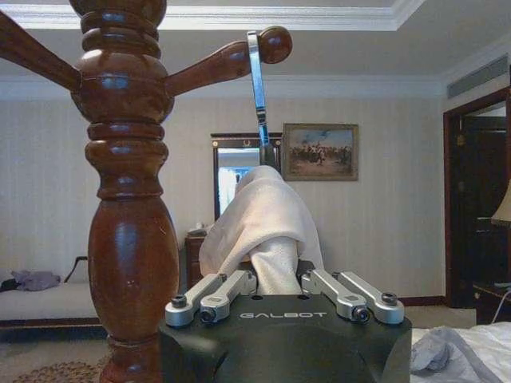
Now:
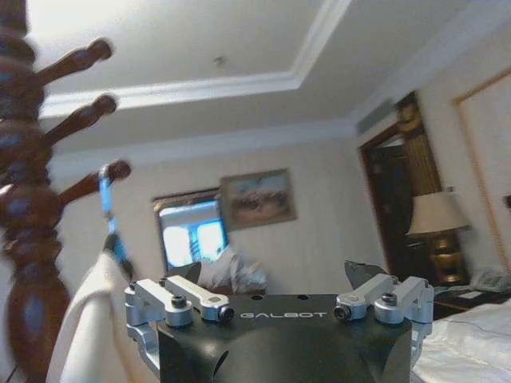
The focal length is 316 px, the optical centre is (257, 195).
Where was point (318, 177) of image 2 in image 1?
[390, 139]
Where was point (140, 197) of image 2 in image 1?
[198, 132]
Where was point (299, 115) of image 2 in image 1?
[385, 64]
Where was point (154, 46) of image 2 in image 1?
out of view
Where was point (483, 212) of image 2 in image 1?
out of view
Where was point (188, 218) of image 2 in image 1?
[245, 161]
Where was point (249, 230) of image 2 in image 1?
[305, 183]
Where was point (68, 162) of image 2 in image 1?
hidden
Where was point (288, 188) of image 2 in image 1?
[354, 146]
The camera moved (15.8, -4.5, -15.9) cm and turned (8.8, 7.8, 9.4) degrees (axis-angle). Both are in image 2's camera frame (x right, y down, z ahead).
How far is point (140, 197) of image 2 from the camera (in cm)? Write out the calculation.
Match in image 1: (198, 132)
Lens distortion: small
With the camera's turn undone = (198, 132) rotated by (-8.8, -7.8, -9.4) degrees = (148, 194)
Parallax in x = 148 − 140 = 8 px, too small to triangulate
Depth by eye ≈ 340.7 cm
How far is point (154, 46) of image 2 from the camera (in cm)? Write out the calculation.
Match in image 1: out of view, so can't triangulate
Depth by eye ≈ 205.0 cm
